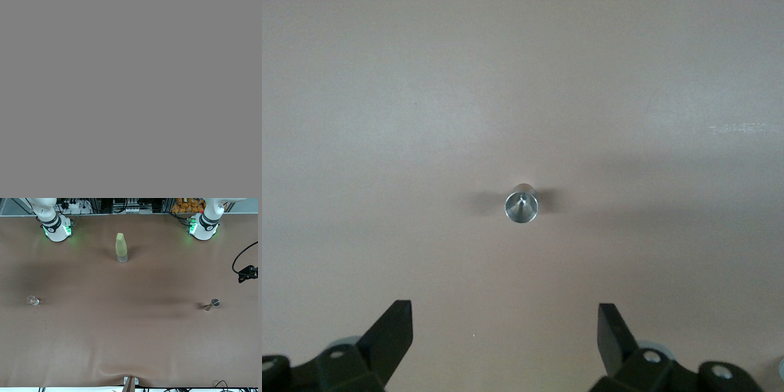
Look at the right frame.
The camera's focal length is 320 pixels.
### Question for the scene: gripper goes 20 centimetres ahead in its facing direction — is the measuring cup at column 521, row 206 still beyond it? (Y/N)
Y

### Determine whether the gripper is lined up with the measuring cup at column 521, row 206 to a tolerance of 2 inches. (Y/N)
Y

